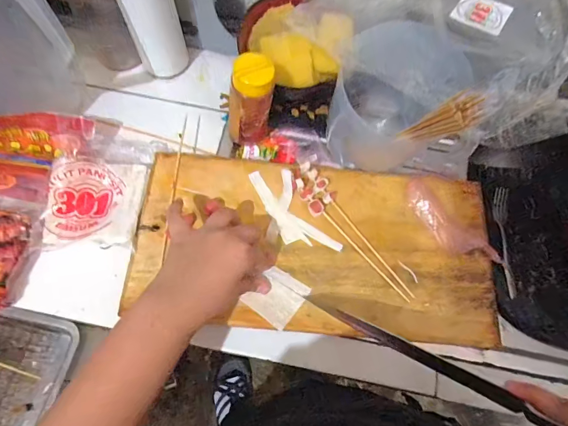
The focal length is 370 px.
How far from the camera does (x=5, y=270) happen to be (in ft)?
1.287

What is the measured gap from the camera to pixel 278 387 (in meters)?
0.350

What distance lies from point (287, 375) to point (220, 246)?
149 millimetres

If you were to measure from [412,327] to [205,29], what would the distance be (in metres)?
0.457

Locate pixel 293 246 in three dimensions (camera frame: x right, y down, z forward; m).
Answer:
(0.010, 0.037, 0.409)

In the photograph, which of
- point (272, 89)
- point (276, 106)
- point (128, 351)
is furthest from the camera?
point (276, 106)

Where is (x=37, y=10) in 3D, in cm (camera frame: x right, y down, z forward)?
(-22.1, -18.2, 33.1)

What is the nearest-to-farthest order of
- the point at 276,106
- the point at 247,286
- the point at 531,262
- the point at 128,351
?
the point at 128,351 < the point at 247,286 < the point at 276,106 < the point at 531,262

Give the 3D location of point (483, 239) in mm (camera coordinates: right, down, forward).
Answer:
(228, 31, 422)

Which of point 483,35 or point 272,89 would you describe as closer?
point 483,35

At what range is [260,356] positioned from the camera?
391 mm

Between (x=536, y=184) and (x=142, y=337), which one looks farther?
(x=536, y=184)

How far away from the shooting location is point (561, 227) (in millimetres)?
564

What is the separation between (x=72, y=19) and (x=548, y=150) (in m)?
0.693

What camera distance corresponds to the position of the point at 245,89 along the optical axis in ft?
1.303

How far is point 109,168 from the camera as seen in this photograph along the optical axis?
42.1 cm

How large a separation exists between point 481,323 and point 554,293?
24.5 cm

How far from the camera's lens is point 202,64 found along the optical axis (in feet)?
1.748

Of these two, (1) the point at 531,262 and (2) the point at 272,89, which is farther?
(1) the point at 531,262

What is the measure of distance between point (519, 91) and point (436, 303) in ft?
0.720

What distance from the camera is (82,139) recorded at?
0.448 metres

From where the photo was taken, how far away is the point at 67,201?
40.4cm

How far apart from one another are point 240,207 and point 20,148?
0.954 ft
